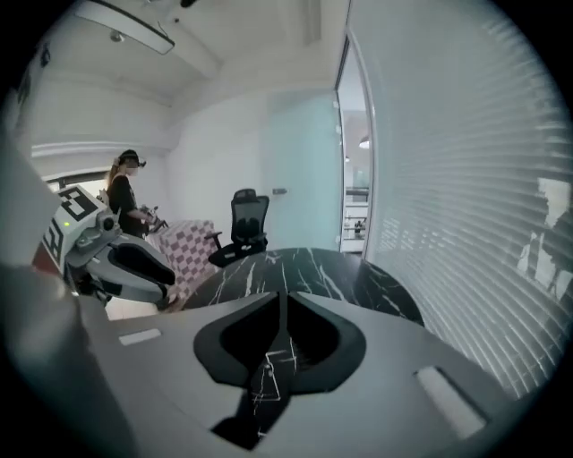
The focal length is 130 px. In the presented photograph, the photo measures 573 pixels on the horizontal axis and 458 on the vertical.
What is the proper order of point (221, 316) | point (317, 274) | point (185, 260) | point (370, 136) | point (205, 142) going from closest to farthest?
1. point (221, 316)
2. point (317, 274)
3. point (370, 136)
4. point (185, 260)
5. point (205, 142)

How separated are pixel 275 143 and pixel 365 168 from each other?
1602 millimetres

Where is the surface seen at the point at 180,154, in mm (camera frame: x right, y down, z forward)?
(-1977, -1317, 1948)

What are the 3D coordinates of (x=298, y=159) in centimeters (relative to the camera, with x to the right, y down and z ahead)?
(16.4, -88.2, 170.6)

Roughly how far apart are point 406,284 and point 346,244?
1.88 metres

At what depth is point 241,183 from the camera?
191.3 cm

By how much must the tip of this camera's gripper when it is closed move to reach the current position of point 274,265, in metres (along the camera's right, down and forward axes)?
(-0.052, 0.146, 0.534)

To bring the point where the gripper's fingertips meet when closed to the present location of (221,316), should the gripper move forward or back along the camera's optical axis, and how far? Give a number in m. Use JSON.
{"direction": "back", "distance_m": 0.044}

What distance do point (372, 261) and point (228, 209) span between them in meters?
2.02

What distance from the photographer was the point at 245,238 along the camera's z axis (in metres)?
1.69

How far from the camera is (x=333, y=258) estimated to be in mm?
656

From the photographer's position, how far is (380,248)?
68.1 cm

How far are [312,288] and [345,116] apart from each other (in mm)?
2500

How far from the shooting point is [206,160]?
190.0 cm

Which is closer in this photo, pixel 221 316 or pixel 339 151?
pixel 221 316

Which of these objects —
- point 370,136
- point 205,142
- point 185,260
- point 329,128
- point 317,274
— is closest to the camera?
point 317,274

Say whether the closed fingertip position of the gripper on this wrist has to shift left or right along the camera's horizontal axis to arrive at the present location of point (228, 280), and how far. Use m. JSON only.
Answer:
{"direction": "left", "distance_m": 0.245}

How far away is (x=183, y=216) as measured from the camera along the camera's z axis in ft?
7.38

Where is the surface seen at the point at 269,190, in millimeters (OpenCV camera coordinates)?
(-235, -496, 1872)

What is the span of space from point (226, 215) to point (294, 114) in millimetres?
1817

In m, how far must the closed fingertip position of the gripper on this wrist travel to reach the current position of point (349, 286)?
0.46

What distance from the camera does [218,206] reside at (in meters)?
2.06

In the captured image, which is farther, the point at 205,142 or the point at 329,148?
the point at 205,142

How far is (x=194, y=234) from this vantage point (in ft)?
4.24

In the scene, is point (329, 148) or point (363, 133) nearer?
point (329, 148)

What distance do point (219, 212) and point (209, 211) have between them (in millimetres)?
209

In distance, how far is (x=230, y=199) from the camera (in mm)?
2001
